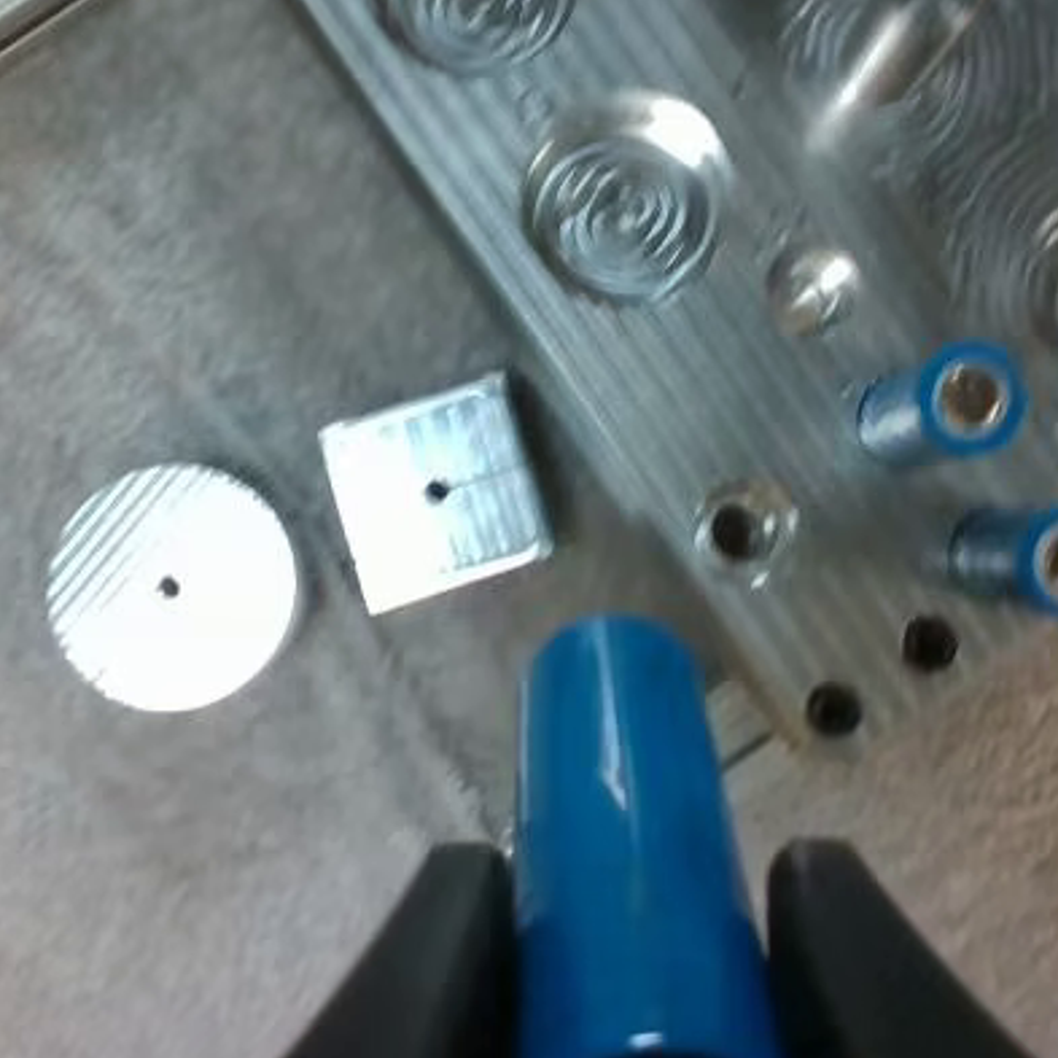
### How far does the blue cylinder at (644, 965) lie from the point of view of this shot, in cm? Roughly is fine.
9 centimeters.

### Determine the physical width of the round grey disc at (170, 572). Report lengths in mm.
51 millimeters.

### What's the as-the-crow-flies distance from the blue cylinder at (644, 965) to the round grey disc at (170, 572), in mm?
260 millimeters.

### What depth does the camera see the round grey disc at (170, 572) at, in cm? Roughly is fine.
34 centimeters.

